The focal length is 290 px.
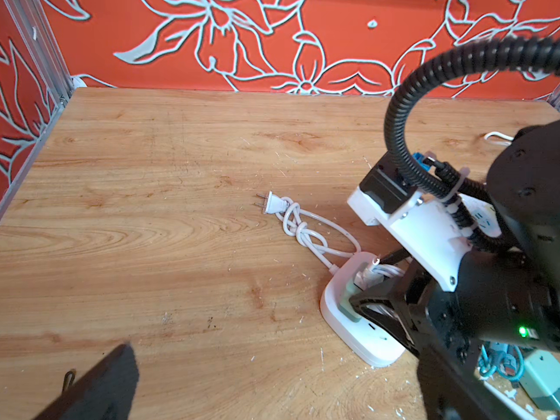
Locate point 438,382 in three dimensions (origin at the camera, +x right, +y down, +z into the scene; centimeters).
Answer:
(4.6, 4.6, 8.7)

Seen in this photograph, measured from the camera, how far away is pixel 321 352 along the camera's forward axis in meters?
0.328

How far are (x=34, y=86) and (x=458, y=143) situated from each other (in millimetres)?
821

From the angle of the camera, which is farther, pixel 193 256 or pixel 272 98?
pixel 272 98

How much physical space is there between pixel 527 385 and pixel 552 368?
0.031m

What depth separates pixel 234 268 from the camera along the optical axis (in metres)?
0.374

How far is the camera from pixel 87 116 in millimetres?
512

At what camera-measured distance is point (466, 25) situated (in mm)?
606

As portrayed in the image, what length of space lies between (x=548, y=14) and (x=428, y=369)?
86.7 centimetres

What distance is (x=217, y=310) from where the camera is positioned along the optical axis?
34.2 centimetres

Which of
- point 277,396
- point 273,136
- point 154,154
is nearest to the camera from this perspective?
point 277,396

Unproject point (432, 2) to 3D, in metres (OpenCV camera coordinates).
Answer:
(0.306, -0.389, 0.564)

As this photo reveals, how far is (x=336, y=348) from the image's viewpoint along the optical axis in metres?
0.332

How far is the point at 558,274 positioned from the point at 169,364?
316 mm

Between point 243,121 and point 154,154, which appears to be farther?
point 243,121

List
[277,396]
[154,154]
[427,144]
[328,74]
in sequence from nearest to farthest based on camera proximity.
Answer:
[277,396], [154,154], [427,144], [328,74]

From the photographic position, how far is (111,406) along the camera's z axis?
8.5cm

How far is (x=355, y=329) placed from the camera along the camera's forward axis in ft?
1.045

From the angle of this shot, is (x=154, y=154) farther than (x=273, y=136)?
No

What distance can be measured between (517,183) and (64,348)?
0.395 m

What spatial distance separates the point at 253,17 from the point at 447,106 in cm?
47.6

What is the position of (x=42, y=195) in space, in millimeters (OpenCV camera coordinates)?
(-333, -19, 404)

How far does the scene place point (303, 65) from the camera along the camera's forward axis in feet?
2.041
